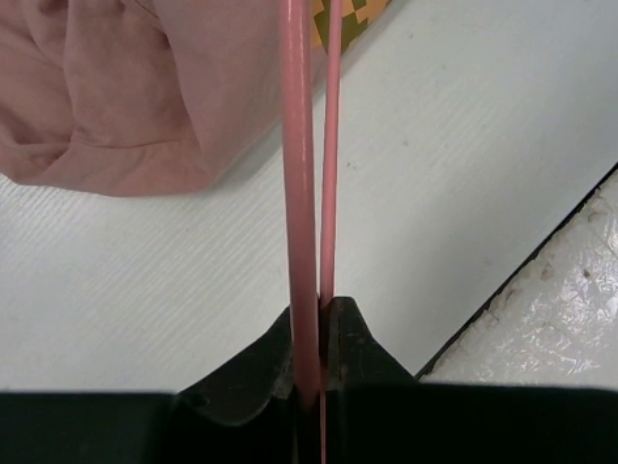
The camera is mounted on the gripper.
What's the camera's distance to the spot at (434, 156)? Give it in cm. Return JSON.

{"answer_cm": 29.7}

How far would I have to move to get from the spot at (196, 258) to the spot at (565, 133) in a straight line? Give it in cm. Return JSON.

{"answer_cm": 23.2}

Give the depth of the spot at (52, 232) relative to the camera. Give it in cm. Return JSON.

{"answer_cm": 27.9}

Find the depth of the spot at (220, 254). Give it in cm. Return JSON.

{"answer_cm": 29.0}

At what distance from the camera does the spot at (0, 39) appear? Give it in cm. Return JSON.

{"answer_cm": 25.5}

